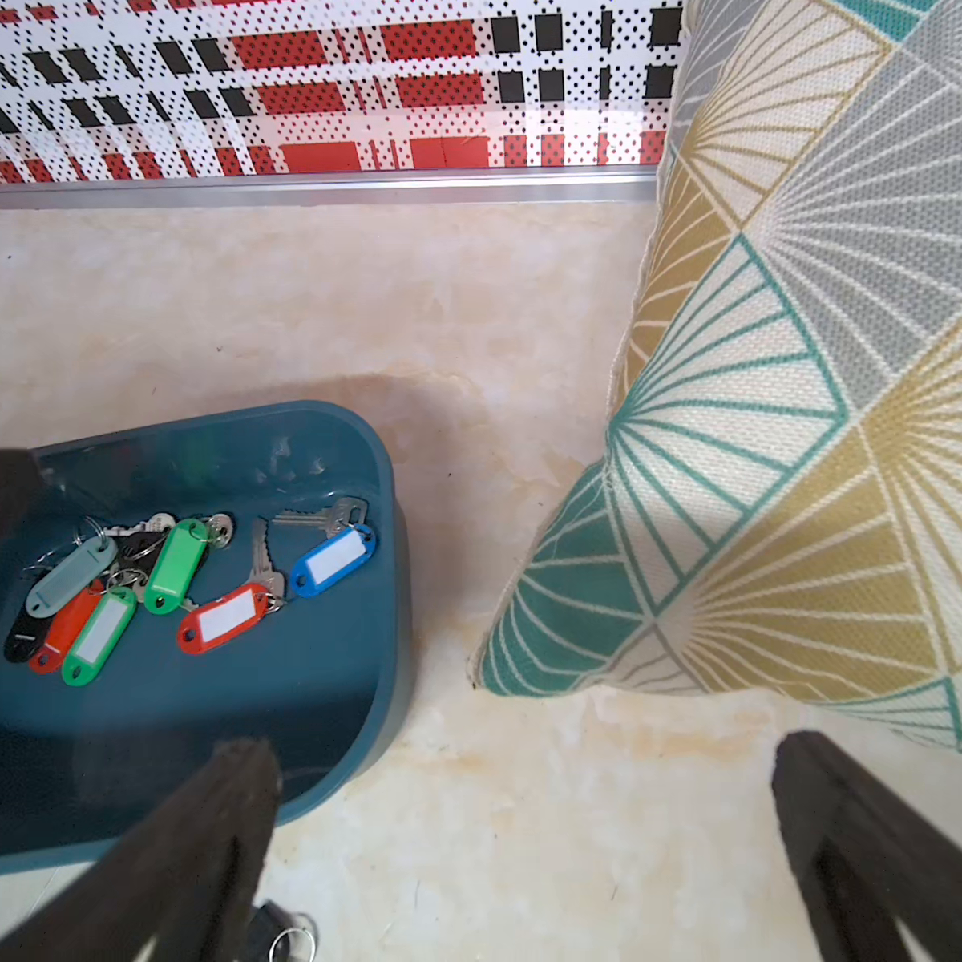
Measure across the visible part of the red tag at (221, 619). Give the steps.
Physical size ≈ 5.1 cm
Opposite edges: (177, 642), (269, 596)
Apparent size = √((269 - 177)² + (642 - 596)²) = 103 px
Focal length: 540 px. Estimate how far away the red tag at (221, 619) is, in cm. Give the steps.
Depth = focal length · physical size / apparent size = 540 · 5.1 / 103 = 26.7 cm
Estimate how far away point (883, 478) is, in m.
0.142
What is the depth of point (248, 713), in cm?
26.2
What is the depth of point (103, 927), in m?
0.063
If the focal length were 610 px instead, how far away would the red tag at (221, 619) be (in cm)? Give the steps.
Depth = focal length · physical size / apparent size = 610 · 5.1 / 103 = 30.2 cm
